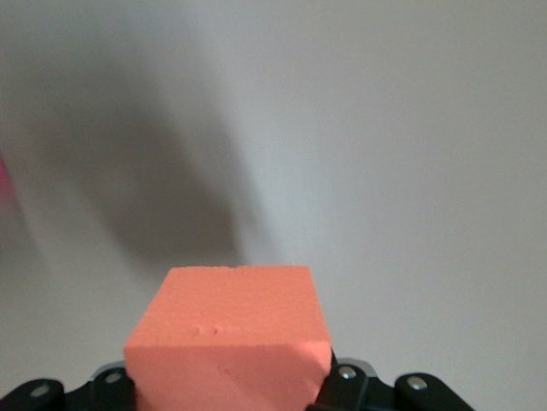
Q1. Give me the depth of the spot at 414,79.
A: 0.18 metres B: 0.13 metres C: 0.26 metres
A1. C: 0.26 metres

Q2. farther from camera: the spot at 197,98 or the spot at 521,390?
A: the spot at 521,390 B: the spot at 197,98
A2. A: the spot at 521,390

Q3. What's the camera's distance to the spot at 352,254?
A: 0.09 metres B: 0.16 metres C: 0.27 metres
A3. C: 0.27 metres

Q4. Is it more than 0.1 metres from the camera to the spot at 117,50?
A: Yes B: No
A4. A: Yes

Q5. So how far away from us is the spot at 19,19 in this picture?
A: 0.34 metres B: 0.21 metres
A5. B: 0.21 metres

Q6. i need the depth for the spot at 293,242
A: 0.17 metres B: 0.41 metres C: 0.26 metres
A6. C: 0.26 metres

